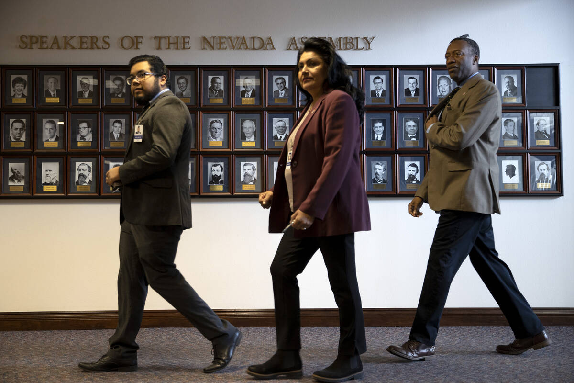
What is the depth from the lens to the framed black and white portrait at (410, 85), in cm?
418.0
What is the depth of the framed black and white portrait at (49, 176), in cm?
407.4
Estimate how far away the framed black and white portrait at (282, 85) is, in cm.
416.0
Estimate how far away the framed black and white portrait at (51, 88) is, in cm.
409.8
